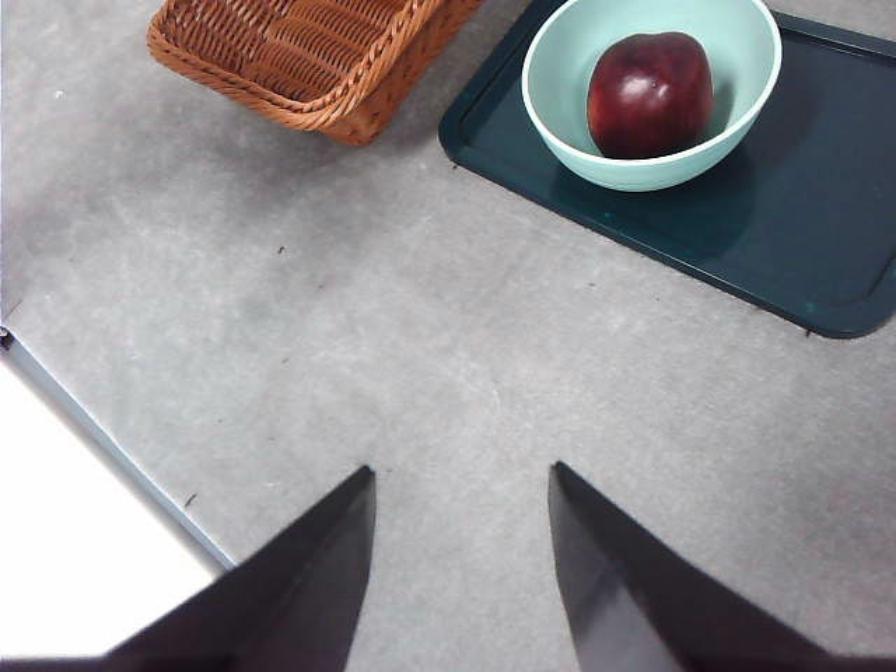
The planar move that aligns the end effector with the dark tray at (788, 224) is 16.2 centimetres right and 0.9 centimetres up.
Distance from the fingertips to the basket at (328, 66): 39.4 centimetres.
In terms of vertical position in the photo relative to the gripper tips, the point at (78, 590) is further down.
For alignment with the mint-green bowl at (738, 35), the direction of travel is right.
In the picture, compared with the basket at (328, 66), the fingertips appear lower.
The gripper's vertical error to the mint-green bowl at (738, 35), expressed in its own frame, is 9.6 centimetres up.
